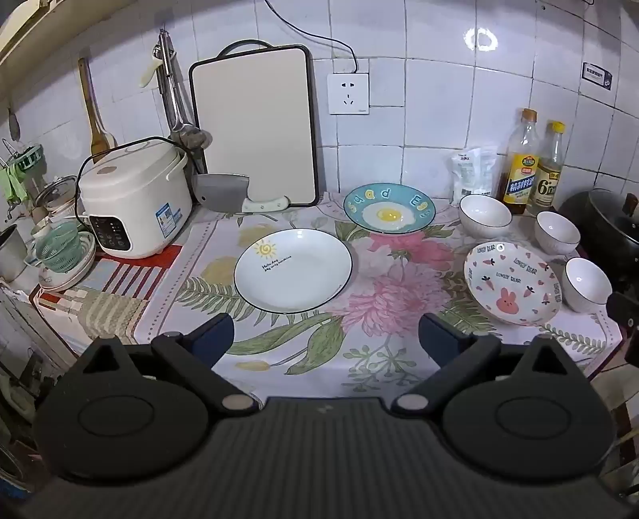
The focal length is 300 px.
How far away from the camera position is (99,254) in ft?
2.064

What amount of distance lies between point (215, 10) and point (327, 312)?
2.097 feet

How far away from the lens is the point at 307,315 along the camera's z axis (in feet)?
1.602

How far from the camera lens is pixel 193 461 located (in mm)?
41

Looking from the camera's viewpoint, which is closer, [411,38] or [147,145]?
[411,38]

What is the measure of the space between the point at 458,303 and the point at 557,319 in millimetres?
213

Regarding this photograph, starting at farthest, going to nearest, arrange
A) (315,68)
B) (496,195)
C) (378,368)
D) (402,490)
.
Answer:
(496,195), (315,68), (378,368), (402,490)

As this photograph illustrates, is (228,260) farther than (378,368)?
Yes

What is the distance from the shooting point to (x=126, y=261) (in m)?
0.610

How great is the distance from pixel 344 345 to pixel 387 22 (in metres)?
0.595

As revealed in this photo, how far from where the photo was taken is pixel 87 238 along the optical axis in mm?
628

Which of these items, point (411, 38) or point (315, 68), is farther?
point (315, 68)

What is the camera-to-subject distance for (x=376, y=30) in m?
0.462

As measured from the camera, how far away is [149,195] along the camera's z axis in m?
0.519

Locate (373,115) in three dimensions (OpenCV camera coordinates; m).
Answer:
(0.108, -0.287, 0.596)

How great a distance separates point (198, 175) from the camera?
67.7 centimetres

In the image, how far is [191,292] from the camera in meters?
0.538

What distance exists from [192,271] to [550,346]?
0.612 metres

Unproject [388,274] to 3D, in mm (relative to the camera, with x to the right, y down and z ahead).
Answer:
(119, 48, 539)

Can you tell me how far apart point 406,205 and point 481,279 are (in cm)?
25.4

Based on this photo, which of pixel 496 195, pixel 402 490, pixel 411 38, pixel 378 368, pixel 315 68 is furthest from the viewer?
pixel 496 195

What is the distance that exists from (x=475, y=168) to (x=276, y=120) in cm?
46.0

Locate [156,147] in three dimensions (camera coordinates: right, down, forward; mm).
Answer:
(-373, -228, 567)
